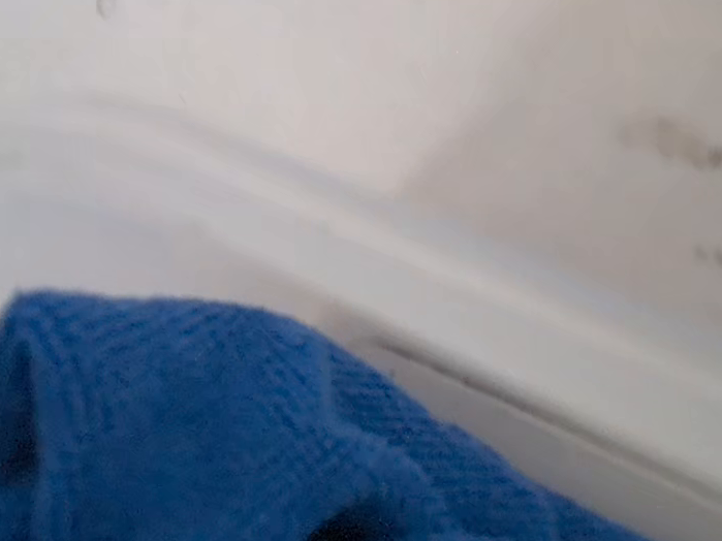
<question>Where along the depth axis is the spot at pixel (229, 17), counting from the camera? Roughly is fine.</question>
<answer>0.11 m.</answer>
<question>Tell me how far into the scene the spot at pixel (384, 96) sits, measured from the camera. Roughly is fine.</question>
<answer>0.10 m.</answer>
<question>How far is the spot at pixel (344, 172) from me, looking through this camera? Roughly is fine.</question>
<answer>0.10 m.</answer>
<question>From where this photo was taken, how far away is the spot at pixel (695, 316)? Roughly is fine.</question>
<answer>0.09 m.</answer>
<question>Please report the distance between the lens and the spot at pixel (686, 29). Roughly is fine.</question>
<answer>0.09 m.</answer>
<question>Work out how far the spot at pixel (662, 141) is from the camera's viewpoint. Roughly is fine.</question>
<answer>0.09 m.</answer>
